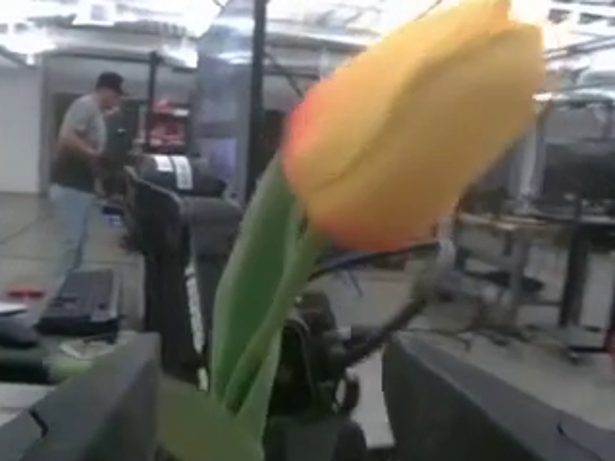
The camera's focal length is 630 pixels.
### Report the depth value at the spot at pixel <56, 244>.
476.1 centimeters, roughly.

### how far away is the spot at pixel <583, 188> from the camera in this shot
Estimated at 482.8 centimeters.

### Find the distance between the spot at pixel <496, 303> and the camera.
Roughly 501.3 centimeters from the viewpoint.

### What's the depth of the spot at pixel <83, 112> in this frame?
Maybe 437.6 centimeters.

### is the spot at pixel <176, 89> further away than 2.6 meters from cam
Yes

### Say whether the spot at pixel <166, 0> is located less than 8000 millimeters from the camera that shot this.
Yes

